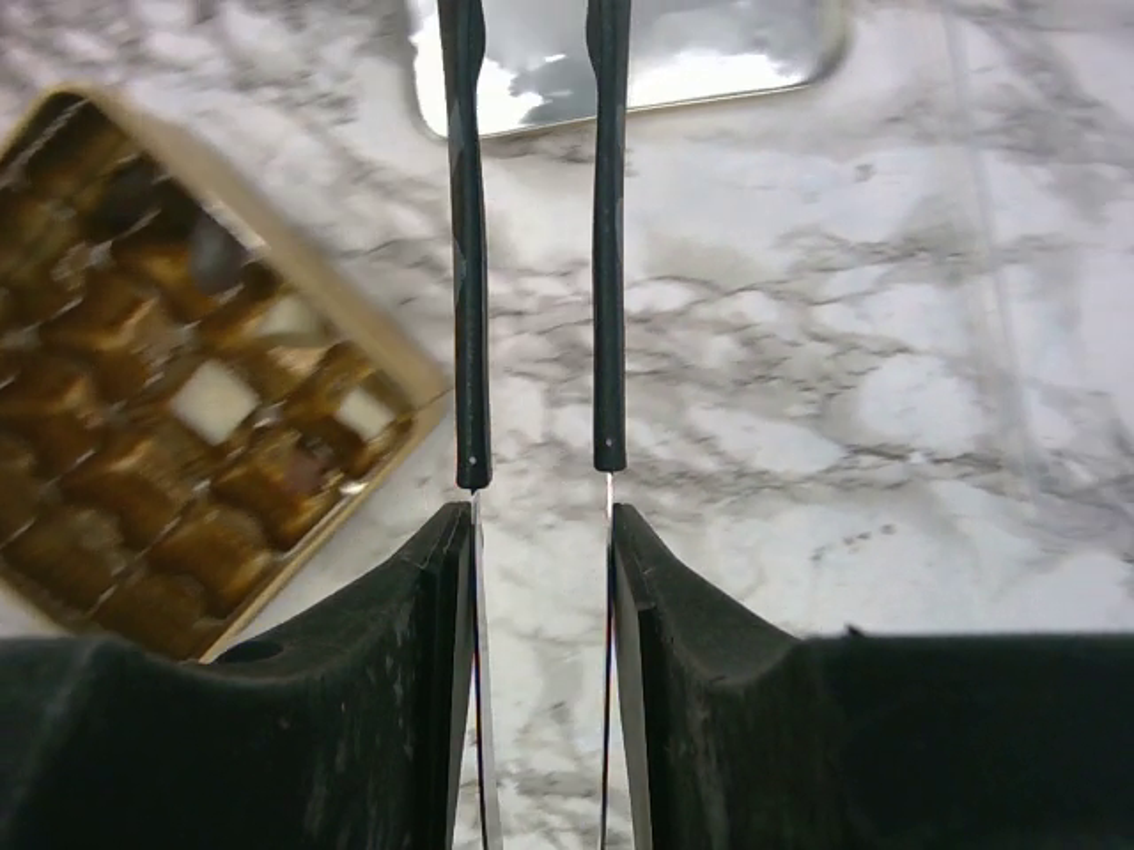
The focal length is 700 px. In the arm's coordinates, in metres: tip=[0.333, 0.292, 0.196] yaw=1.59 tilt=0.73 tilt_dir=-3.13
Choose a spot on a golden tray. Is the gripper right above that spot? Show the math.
Golden tray: at (209, 399)
Spot straight below the gripper: (560, 420)
Error right in the picture ≈ -0.148 m
Error up in the picture ≈ 0.015 m
Picture right, in the arm's axes = (cos(yaw), sin(yaw)) = (cos(1.59), sin(1.59)) = (-0.019, 1.000)
Picture up, in the arm's axes = (-sin(yaw), cos(yaw)) = (-1.000, -0.019)
Move = error right × picture right + error up × picture up = -0.148 × (-0.019, 1.000) + 0.015 × (-1.000, -0.019) = (-0.012, -0.148) m
Goal = tip + move = (0.333, 0.292) + (-0.012, -0.148) = (0.321, 0.144) m
Distance to move = √((-0.012)² + (-0.148)²) = 0.148 m
Lined up (within 0.02 m)? 0.148 ≥ 0.02, so no
